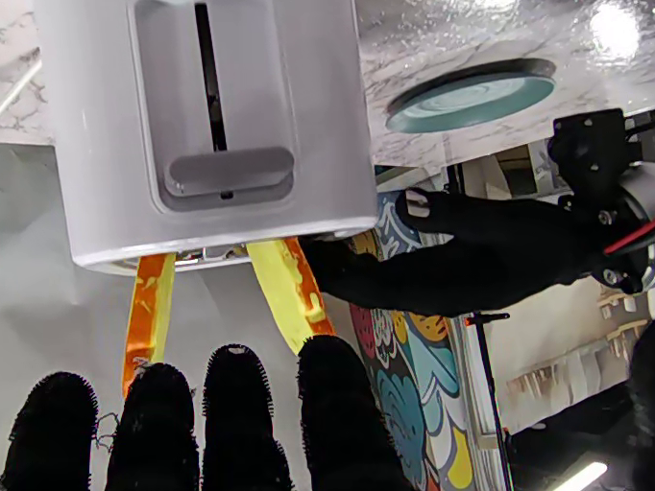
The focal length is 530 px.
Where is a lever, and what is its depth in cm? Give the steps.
Position in the image: (228, 171)
Edges: (165, 178), (293, 163)
Apparent size = sqrt((293 - 165)^2 + (178 - 163)^2) = 129 px
Real size ≈ 4.6 cm
Depth = focal length * real size / apparent size = 530 * 4.6 / 129 = 18.9 cm
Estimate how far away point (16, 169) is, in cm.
89.0
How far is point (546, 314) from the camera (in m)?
2.76
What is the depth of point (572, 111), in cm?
77.5
